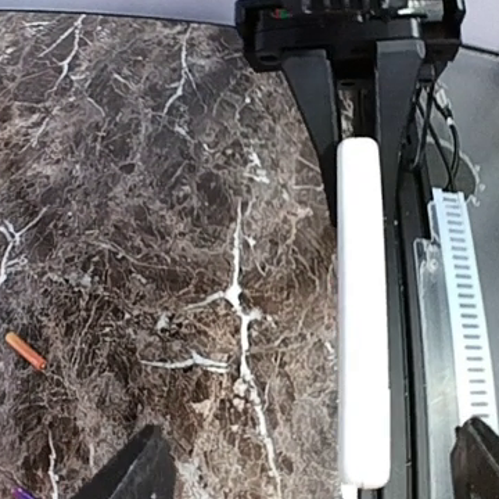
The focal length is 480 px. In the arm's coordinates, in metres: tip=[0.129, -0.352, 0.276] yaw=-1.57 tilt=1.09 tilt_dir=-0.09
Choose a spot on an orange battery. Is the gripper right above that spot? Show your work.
Orange battery: pixel (14, 340)
Going straight down, the gripper lands at: (246, 494)
Error right in the picture ≈ -0.201 m
Error up in the picture ≈ 0.097 m
Picture right, in the arm's axes = (cos(yaw), sin(yaw)) = (cos(-1.57), sin(-1.57)) = (0.001, -1.000)
Picture up, in the arm's axes = (-sin(yaw), cos(yaw)) = (1.000, 0.001)
Move = error right * picture right + error up * picture up = -0.201 * (0.001, -1.000) + 0.097 * (1.000, 0.001) = (0.097, 0.201) m
Goal = tip + move = (0.129, -0.352) + (0.097, 0.201) = (0.226, -0.151) m
Length of the move = sqrt(0.097^2 + 0.201^2) = 0.223 m
Lined up (within 0.02 m)? 0.223 >= 0.02, so no
